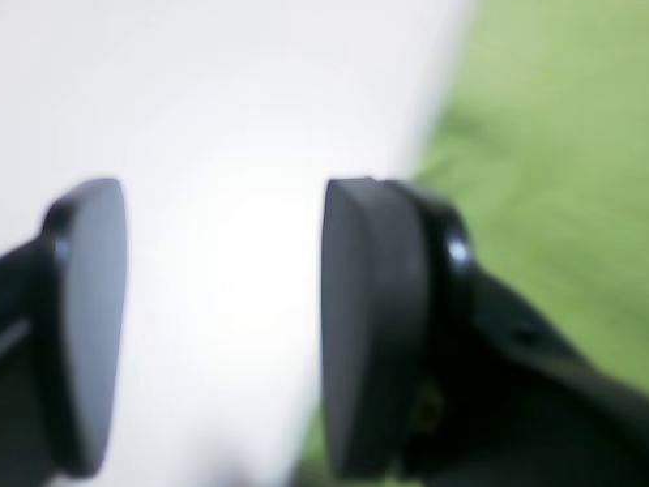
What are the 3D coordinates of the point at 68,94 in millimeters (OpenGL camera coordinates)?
(-83, 48, -222)

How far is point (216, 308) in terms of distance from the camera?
0.624ft

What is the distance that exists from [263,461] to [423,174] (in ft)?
0.35

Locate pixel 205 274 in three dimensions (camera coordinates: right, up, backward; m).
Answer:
(-0.034, -0.009, -0.196)

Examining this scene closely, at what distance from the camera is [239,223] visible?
0.680ft

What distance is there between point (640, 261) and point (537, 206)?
0.03 m

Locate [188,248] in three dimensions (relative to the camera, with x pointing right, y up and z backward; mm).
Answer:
(-39, -2, -199)

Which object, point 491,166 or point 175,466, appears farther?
point 491,166

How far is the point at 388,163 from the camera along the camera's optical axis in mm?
231

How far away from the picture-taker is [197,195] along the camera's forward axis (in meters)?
0.21

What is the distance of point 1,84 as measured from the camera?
8.64 inches

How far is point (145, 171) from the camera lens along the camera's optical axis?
211 millimetres

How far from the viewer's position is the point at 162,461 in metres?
0.17

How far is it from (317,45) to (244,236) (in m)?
0.09

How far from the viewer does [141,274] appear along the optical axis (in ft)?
0.63

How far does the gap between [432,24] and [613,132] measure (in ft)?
0.24

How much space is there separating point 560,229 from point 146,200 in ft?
0.42

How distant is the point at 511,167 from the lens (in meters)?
0.24
